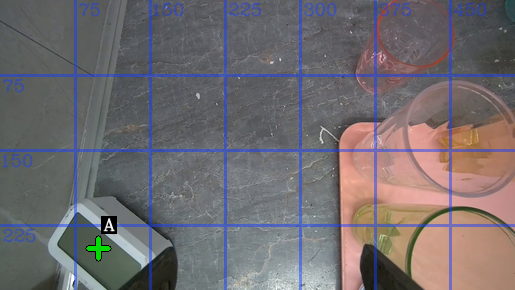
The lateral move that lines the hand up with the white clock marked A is 20.9 centimeters left.
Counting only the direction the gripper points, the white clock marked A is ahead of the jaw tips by 10.3 centimeters.
